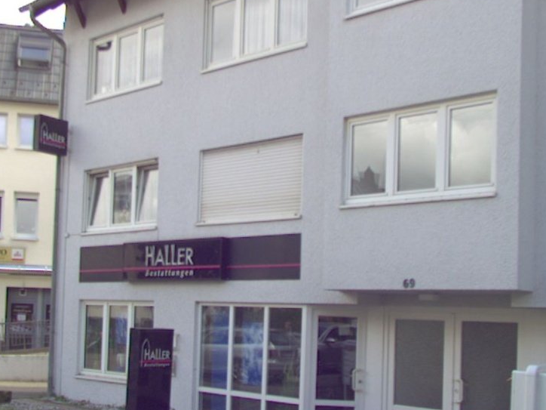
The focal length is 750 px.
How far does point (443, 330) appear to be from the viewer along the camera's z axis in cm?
1079

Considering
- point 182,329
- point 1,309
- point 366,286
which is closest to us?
point 366,286

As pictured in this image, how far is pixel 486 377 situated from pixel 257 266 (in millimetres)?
3842

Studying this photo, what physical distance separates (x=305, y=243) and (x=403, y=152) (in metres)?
2.17

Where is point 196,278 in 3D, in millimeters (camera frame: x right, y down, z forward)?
(-1298, 1212, 12575)

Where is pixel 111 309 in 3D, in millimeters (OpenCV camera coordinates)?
(-3149, 1982, 14378)

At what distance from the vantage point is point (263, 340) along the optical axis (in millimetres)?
12069

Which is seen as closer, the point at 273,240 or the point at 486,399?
the point at 486,399

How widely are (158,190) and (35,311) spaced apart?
1561 centimetres

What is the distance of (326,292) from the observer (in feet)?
36.6

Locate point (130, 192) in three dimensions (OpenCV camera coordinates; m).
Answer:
(-2.82, -0.22, 14.68)

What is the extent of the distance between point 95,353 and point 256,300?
5073mm

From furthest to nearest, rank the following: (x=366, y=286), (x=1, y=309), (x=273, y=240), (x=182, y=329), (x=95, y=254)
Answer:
(x=1, y=309)
(x=95, y=254)
(x=182, y=329)
(x=273, y=240)
(x=366, y=286)

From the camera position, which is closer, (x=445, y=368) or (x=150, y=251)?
(x=445, y=368)

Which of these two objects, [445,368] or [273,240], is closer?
[445,368]

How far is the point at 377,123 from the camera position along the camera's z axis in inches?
453

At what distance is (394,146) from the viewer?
10301mm

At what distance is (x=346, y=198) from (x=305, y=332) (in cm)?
217

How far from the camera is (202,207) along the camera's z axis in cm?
1301

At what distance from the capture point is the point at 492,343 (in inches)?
408

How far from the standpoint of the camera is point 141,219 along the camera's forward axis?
1428cm

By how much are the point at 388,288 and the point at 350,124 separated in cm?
233

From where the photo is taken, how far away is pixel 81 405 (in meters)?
14.1
